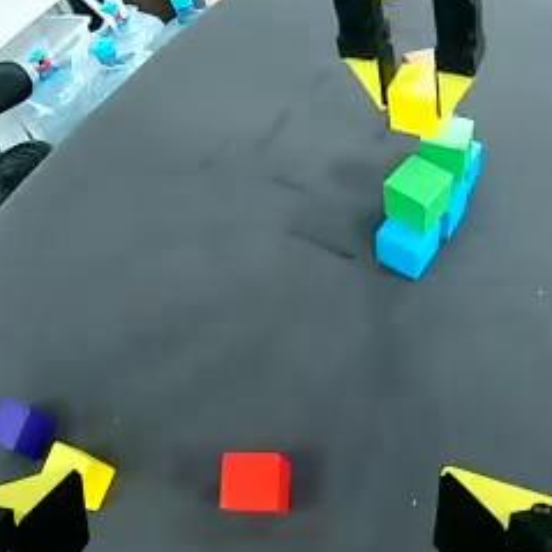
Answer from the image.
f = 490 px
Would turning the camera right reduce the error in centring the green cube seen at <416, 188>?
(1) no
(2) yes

(2)

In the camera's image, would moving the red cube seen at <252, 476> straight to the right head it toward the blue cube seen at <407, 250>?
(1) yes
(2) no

(1)

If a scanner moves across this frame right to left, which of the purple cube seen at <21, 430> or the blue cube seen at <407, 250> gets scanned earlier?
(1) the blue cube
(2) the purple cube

(1)

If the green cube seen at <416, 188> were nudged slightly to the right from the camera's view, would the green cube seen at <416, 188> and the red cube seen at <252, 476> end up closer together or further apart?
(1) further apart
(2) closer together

(1)

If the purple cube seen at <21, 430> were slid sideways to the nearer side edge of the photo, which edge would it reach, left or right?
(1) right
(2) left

(2)

